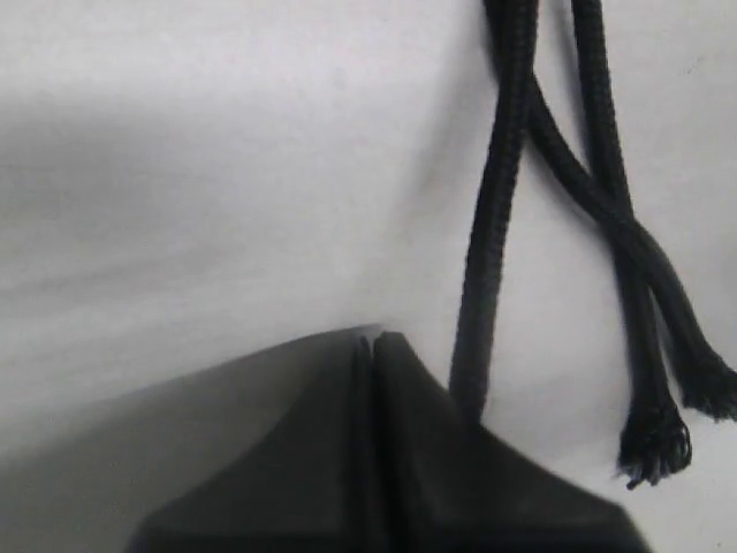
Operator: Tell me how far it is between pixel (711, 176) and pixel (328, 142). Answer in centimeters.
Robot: 11 cm
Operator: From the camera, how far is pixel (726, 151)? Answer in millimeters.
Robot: 162 mm
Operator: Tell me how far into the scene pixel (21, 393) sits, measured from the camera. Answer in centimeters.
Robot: 10 cm
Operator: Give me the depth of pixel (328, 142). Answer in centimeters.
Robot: 12 cm
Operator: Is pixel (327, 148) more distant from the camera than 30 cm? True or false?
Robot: false
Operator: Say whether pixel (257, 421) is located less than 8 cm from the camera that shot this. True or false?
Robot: false
